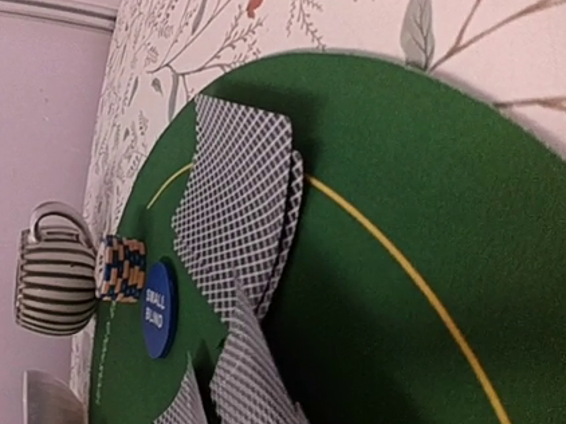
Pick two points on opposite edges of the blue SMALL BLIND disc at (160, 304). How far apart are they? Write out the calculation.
True span ≈ 4.7 cm
Endpoints: (160, 260), (160, 357)
Span in the image = 357 − 260 = 97 px
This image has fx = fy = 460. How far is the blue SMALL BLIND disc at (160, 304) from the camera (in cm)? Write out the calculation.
Depth = focal length × true span ÷ span in the image = 460 × 4.7 ÷ 97 = 22.3 cm
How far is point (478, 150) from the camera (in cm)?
7.7
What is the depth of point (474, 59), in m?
0.079
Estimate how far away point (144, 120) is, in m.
0.311
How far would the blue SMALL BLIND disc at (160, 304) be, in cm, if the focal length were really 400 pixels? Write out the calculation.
Depth = focal length × true span ÷ span in the image = 400 × 4.7 ÷ 97 = 19.4 cm
